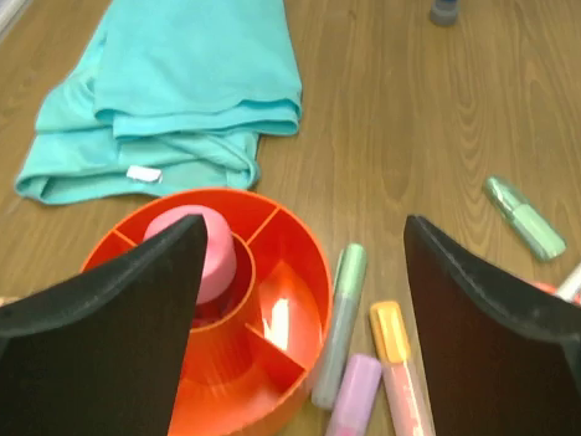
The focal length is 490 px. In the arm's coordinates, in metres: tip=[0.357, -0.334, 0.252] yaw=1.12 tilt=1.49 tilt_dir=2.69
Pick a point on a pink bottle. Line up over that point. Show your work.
Pink bottle: at (215, 298)
Going straight down, the gripper lands at: (333, 377)
Offset right in the image ≈ -0.056 m
Offset up in the image ≈ 0.016 m
Image right, in the arm's axes = (cos(yaw), sin(yaw)) = (cos(1.12), sin(1.12)) = (0.436, 0.900)
Image up, in the arm's axes = (-sin(yaw), cos(yaw)) = (-0.900, 0.436)
Move = offset right × image right + offset up × image up = -0.056 × (0.436, 0.900) + 0.016 × (-0.900, 0.436) = (-0.039, -0.043) m
Target = tip + move = (0.357, -0.334) + (-0.039, -0.043) = (0.318, -0.377) m
Length of the move = √((-0.039)² + (-0.043)²) = 0.058 m
Lined up before moving (within 0.02 m)? 0.058 ≥ 0.02, so no
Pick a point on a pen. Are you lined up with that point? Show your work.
Pen: at (411, 416)
Going straight down, the gripper lands at: (333, 377)
Offset right in the image ≈ 0.050 m
Offset up in the image ≈ -0.025 m
Image right, in the arm's axes = (cos(yaw), sin(yaw)) = (cos(1.12), sin(1.12)) = (0.436, 0.900)
Image up, in the arm's axes = (-sin(yaw), cos(yaw)) = (-0.900, 0.436)
Move = offset right × image right + offset up × image up = 0.050 × (0.436, 0.900) + (-0.025) × (-0.900, 0.436) = (0.044, 0.034) m
Target = tip + move = (0.357, -0.334) + (0.044, 0.034) = (0.401, -0.300) m
Length of the move = √(0.044² + 0.034²) = 0.056 m
Lined up (within 0.02 m)? 0.056 ≥ 0.02, so no
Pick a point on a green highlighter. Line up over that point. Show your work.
Green highlighter: at (546, 245)
Going straight down, the gripper lands at: (333, 377)
Offset right in the image ≈ 0.172 m
Offset up in the image ≈ 0.099 m
Image right, in the arm's axes = (cos(yaw), sin(yaw)) = (cos(1.12), sin(1.12)) = (0.436, 0.900)
Image up, in the arm's axes = (-sin(yaw), cos(yaw)) = (-0.900, 0.436)
Move = offset right × image right + offset up × image up = 0.172 × (0.436, 0.900) + 0.099 × (-0.900, 0.436) = (-0.014, 0.198) m
Target = tip + move = (0.357, -0.334) + (-0.014, 0.198) = (0.343, -0.136) m
Length of the move = √((-0.014)² + 0.198²) = 0.198 m
Lined up before moving (within 0.02 m)? 0.198 ≥ 0.02, so no
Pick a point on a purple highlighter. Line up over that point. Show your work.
Purple highlighter: at (344, 435)
Going straight down, the gripper lands at: (333, 377)
Offset right in the image ≈ 0.006 m
Offset up in the image ≈ -0.035 m
Image right, in the arm's axes = (cos(yaw), sin(yaw)) = (cos(1.12), sin(1.12)) = (0.436, 0.900)
Image up, in the arm's axes = (-sin(yaw), cos(yaw)) = (-0.900, 0.436)
Move = offset right × image right + offset up × image up = 0.006 × (0.436, 0.900) + (-0.035) × (-0.900, 0.436) = (0.034, -0.010) m
Target = tip + move = (0.357, -0.334) + (0.034, -0.010) = (0.391, -0.344) m
Length of the move = √(0.034² + (-0.010)²) = 0.035 m
Lined up before moving (within 0.02 m)? 0.035 ≥ 0.02, so no
